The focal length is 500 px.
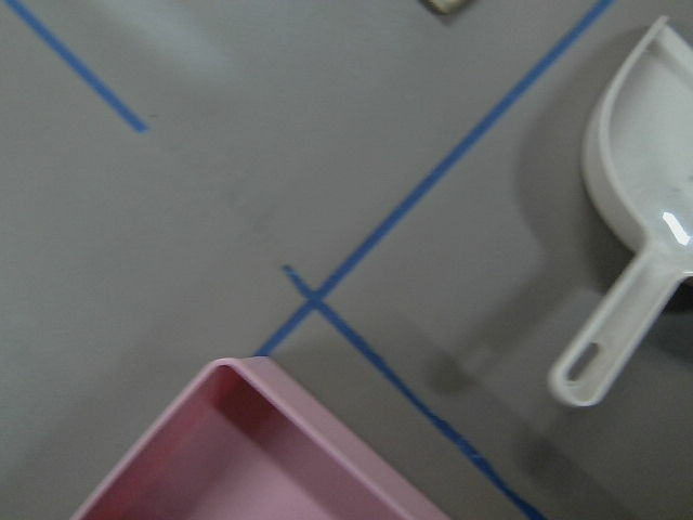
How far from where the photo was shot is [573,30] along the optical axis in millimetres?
418

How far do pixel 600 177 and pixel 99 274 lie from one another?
0.409m

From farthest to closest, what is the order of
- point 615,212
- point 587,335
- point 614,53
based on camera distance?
point 614,53 → point 615,212 → point 587,335

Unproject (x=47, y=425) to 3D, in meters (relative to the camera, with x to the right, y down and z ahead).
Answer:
(-0.246, 0.133, 0.412)

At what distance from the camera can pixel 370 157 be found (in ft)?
1.368

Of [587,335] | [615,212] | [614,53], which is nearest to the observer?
[587,335]

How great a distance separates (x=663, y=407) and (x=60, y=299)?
19.46 inches

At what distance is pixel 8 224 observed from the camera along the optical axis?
42.3 centimetres

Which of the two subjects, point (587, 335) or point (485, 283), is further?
point (485, 283)

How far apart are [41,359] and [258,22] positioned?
0.335 m

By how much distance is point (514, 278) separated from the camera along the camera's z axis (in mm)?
406

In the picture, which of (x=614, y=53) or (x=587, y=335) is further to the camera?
(x=614, y=53)

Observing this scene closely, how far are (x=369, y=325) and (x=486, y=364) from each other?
98mm

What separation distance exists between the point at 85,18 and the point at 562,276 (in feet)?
1.504

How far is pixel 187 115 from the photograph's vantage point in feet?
1.392

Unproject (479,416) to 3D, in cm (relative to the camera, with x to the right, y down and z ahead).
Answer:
(10.5, 12.2, 39.9)

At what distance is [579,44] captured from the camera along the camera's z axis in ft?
1.369

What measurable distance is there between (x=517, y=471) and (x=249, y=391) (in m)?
0.220

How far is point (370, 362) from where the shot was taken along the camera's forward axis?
405 millimetres

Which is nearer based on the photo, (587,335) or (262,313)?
(587,335)

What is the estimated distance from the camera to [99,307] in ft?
1.365

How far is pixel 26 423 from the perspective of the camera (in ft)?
1.353

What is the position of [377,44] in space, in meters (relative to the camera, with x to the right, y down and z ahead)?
(0.025, -0.183, 0.423)
